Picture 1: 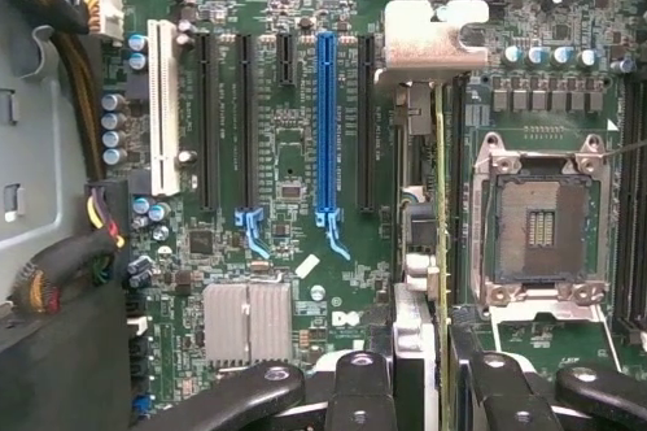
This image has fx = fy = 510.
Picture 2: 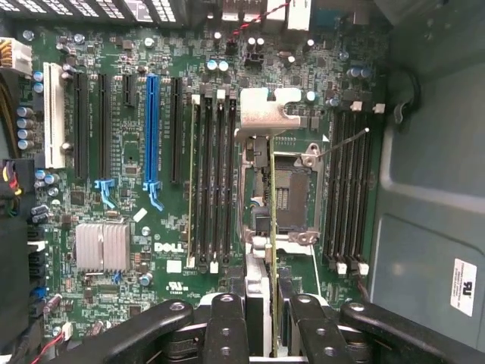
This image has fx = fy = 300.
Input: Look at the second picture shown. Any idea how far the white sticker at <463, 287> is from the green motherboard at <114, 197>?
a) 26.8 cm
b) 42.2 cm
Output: a) 26.8 cm
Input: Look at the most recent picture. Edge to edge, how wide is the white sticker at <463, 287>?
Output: 1.3 cm
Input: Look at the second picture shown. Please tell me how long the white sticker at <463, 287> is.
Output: 3.0 cm
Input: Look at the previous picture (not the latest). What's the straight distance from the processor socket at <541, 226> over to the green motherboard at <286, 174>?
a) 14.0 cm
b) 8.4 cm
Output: a) 14.0 cm
